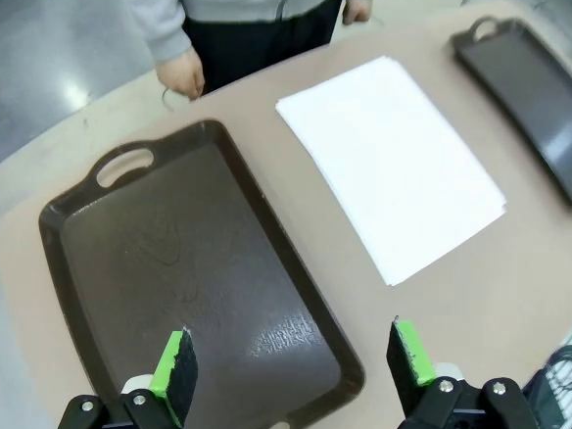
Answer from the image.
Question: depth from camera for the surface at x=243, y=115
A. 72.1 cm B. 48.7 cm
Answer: B.

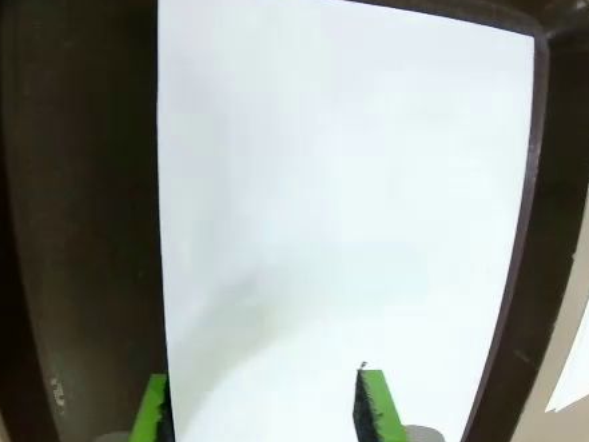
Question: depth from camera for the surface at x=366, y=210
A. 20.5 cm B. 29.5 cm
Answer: A.

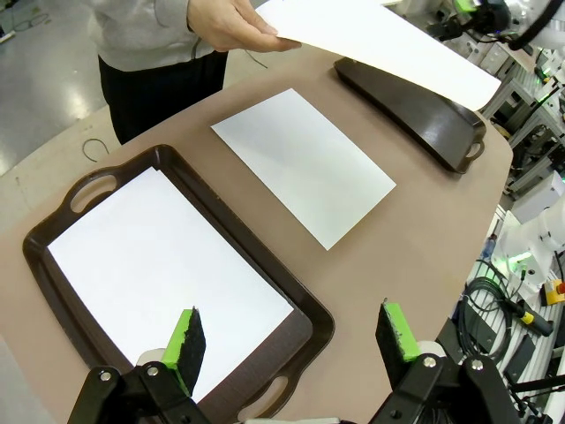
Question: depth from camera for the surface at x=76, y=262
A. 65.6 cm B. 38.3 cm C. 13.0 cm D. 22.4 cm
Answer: B.

